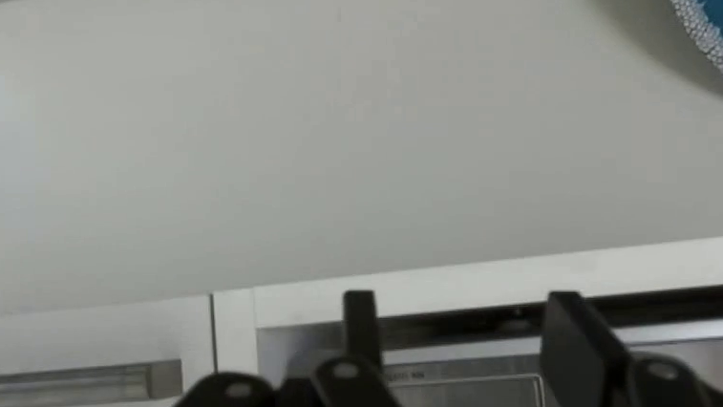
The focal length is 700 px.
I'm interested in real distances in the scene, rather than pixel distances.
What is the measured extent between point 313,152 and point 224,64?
150mm

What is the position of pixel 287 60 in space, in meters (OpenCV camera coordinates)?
(-0.083, -0.156, 0.780)

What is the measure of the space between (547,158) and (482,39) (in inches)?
5.67

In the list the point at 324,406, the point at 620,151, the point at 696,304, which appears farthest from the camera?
the point at 620,151

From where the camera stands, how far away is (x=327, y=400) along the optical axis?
0.12 meters

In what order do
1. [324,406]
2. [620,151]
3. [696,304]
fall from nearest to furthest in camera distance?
[324,406] < [696,304] < [620,151]

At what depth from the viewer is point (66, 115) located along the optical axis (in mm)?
812

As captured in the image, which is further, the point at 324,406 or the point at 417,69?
the point at 417,69

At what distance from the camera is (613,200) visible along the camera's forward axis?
0.69 meters

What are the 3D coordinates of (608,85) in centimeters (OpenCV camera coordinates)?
(24.4, -11.6, 71.7)

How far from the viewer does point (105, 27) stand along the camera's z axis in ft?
2.73

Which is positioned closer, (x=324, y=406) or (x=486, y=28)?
(x=324, y=406)

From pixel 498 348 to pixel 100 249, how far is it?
1.920 ft

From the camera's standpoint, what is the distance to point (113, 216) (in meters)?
0.77

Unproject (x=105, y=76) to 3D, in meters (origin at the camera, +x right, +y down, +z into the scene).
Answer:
(-0.298, -0.147, 0.815)

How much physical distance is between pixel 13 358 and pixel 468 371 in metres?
0.21

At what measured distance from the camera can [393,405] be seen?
0.11 m

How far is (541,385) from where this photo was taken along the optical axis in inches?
11.52

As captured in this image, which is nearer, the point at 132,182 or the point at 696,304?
the point at 696,304

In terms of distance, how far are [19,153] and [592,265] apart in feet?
2.38

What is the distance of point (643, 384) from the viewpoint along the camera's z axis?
0.12 meters

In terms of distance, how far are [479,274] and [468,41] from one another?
19.83 inches

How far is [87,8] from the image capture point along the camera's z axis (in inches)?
33.19
